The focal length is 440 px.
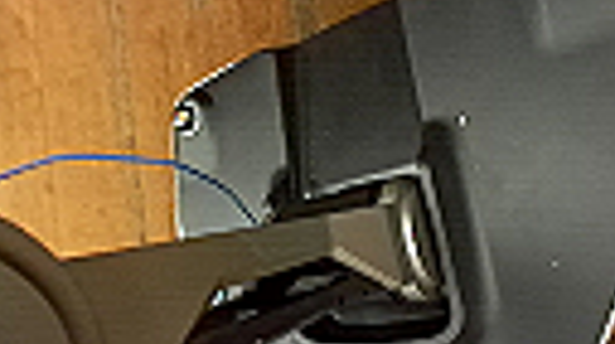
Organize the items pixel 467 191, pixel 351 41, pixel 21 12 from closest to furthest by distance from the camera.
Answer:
pixel 467 191 → pixel 351 41 → pixel 21 12

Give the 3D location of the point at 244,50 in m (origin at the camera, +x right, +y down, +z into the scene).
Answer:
(-0.142, -0.277, 1.017)

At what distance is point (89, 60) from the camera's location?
1.41 meters

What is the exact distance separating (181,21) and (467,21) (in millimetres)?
879

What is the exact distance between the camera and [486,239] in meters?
0.41

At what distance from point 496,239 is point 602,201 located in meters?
0.10

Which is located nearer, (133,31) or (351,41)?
(351,41)

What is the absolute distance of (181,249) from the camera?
0.711ft

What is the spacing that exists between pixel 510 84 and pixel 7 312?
0.42 metres

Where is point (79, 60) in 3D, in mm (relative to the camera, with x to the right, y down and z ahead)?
(-717, -353, 1444)

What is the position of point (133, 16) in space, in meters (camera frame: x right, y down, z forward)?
(-0.486, -0.436, 1.271)

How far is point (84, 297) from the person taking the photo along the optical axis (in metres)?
0.15

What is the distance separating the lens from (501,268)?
399mm

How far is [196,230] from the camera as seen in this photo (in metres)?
0.67

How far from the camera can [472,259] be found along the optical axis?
16.21 inches

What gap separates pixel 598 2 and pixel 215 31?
2.835 feet

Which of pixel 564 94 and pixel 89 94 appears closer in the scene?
pixel 564 94

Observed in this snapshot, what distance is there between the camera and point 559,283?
0.37 meters

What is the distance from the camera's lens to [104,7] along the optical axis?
1.35 meters

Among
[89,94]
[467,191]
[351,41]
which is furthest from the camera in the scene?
[89,94]

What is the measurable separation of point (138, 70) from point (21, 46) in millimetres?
706

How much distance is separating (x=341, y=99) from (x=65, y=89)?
4.116 ft

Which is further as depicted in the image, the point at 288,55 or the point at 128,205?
the point at 128,205
